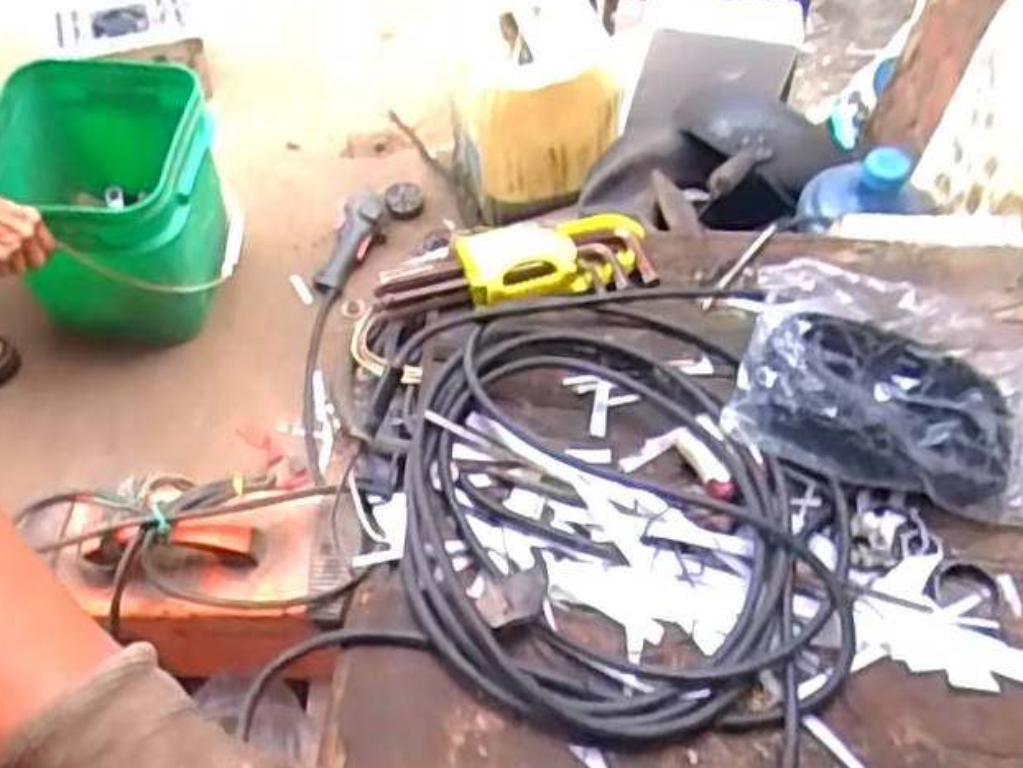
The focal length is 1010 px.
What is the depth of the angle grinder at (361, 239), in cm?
172.0
